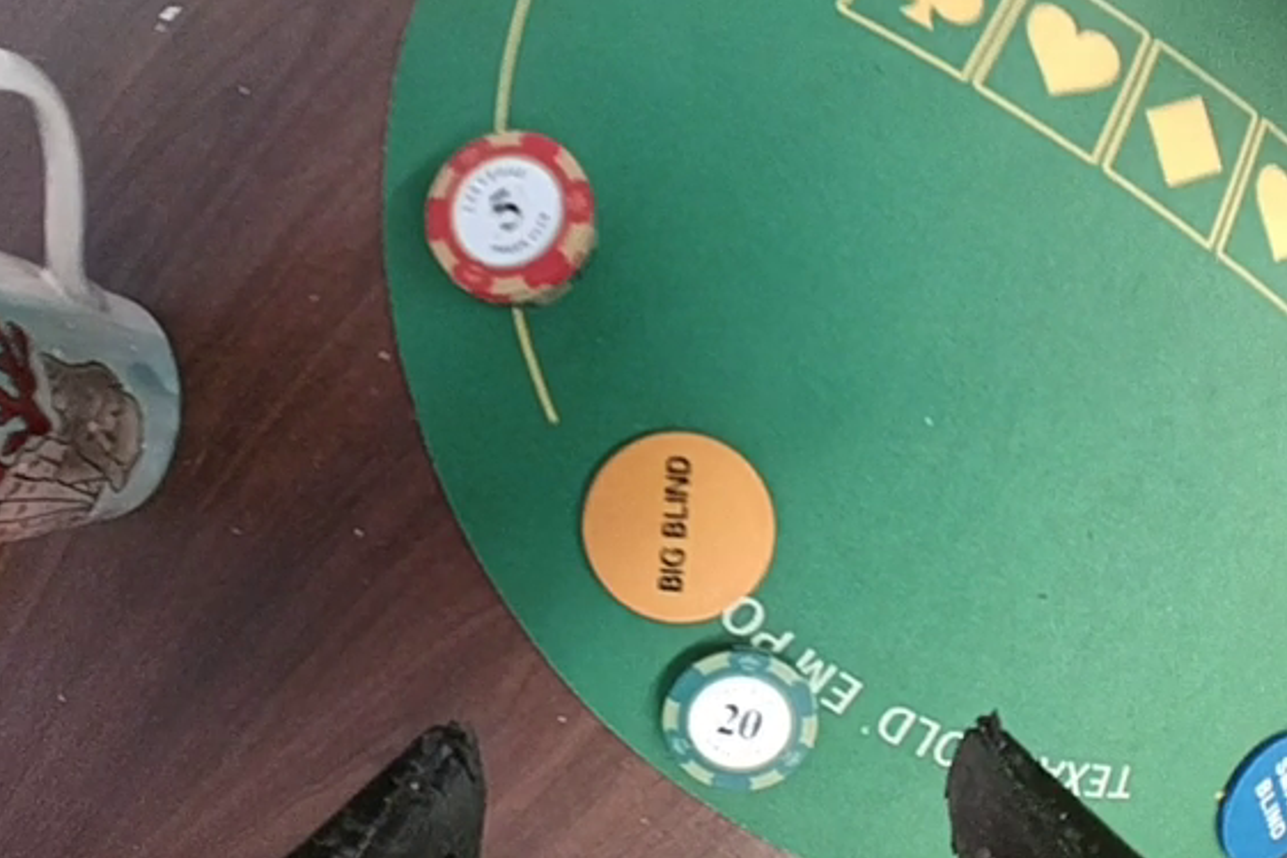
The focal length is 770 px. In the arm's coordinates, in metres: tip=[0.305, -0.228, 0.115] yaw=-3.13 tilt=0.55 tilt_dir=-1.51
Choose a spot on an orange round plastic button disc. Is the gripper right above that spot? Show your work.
Orange round plastic button disc: pixel (677, 508)
Going straight down, the gripper lands at: (731, 623)
Offset right in the image ≈ -0.014 m
Offset up in the image ≈ 0.031 m
Image right, in the arm's axes = (cos(yaw), sin(yaw)) = (cos(-3.13), sin(-3.13)) = (-1.000, -0.012)
Image up, in the arm's axes = (-sin(yaw), cos(yaw)) = (0.012, -1.000)
Move = offset right · image right + offset up · image up = -0.014 · (-1.000, -0.012) + 0.031 · (0.012, -1.000) = (0.014, -0.031) m
Goal = tip + move = (0.305, -0.228) + (0.014, -0.031) = (0.319, -0.259) m
Length of the move = √(0.014² + (-0.031)²) = 0.034 m
Lined up (within 0.02 m)? 0.034 ≥ 0.02, so no
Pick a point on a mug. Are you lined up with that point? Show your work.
Mug: pixel (67, 388)
Going straight down, the gripper lands at: (731, 623)
Offset right in the image ≈ -0.169 m
Offset up in the image ≈ 0.056 m
Image right, in the arm's axes = (cos(yaw), sin(yaw)) = (cos(-3.13), sin(-3.13)) = (-1.000, -0.012)
Image up, in the arm's axes = (-sin(yaw), cos(yaw)) = (0.012, -1.000)
Move = offset right · image right + offset up · image up = -0.169 · (-1.000, -0.012) + 0.056 · (0.012, -1.000) = (0.170, -0.054) m
Goal = tip + move = (0.305, -0.228) + (0.170, -0.054) = (0.475, -0.282) m
Length of the move = √(0.170² + (-0.054)²) = 0.178 m
Lined up (within 0.02 m)? 0.178 ≥ 0.02, so no
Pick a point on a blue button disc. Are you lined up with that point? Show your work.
Blue button disc: pixel (1274, 801)
Going straight down, the gripper lands at: (731, 623)
Offset right in the image ≈ 0.178 m
Offset up in the image ≈ -0.076 m
Image right, in the arm's axes = (cos(yaw), sin(yaw)) = (cos(-3.13), sin(-3.13)) = (-1.000, -0.012)
Image up, in the arm's axes = (-sin(yaw), cos(yaw)) = (0.012, -1.000)
Move = offset right · image right + offset up · image up = 0.178 · (-1.000, -0.012) + (-0.076) · (0.012, -1.000) = (-0.179, 0.074) m
Goal = tip + move = (0.305, -0.228) + (-0.179, 0.074) = (0.126, -0.154) m
Length of the move = √((-0.179)² + 0.074²) = 0.194 m
Lined up (within 0.02 m)? 0.194 ≥ 0.02, so no
